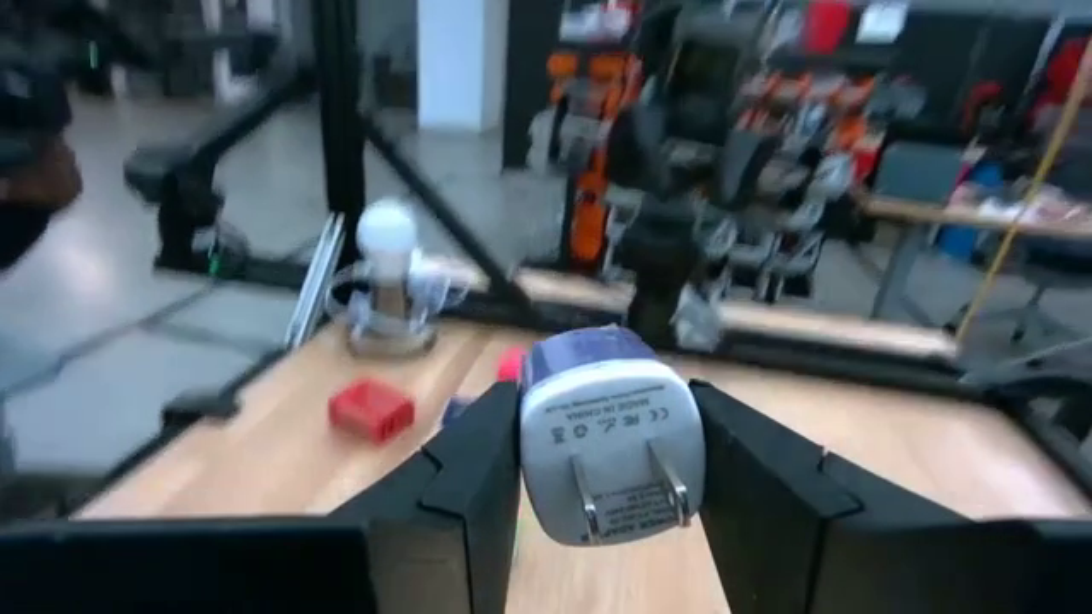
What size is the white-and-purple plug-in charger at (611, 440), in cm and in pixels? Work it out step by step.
Actual span ~ 3.8 cm
Edge pixels: (602, 328), (621, 542)
Apparent span = sqrt((621 - 602)**2 + (542 - 328)**2) = 215 px
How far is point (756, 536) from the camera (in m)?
0.07
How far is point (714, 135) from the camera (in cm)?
36.9
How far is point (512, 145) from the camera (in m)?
4.40
